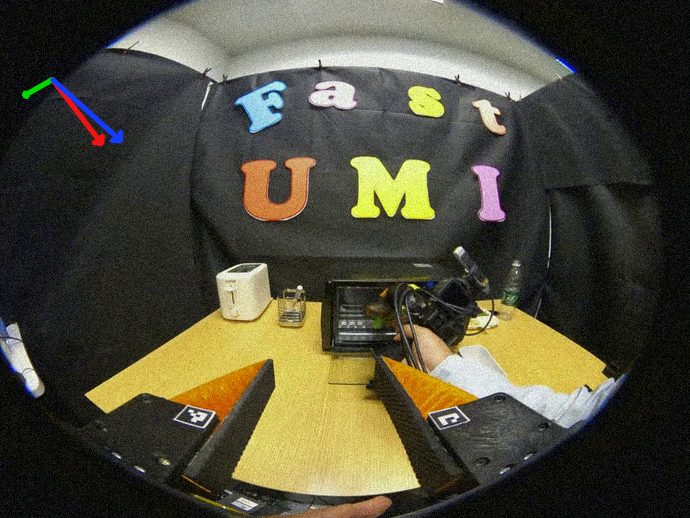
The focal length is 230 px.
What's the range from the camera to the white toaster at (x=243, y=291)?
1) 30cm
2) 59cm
2)

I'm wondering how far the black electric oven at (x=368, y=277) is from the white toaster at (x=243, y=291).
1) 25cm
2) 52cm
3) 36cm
3)

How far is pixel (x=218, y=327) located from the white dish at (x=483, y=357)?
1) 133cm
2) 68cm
2)

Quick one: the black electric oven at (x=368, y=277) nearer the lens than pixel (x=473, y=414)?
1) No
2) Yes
1)

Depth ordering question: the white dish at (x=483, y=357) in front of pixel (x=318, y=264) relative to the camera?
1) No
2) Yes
2)

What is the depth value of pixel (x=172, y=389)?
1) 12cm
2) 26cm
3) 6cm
2)

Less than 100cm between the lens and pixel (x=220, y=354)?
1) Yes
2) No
1)

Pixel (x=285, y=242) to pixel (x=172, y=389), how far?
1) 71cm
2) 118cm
1)

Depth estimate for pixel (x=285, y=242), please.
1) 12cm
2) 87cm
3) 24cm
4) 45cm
2)

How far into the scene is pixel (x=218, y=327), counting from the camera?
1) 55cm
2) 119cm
1)

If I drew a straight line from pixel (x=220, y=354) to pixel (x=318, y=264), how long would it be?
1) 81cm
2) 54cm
2)

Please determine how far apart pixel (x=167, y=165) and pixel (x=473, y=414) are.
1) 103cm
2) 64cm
1)

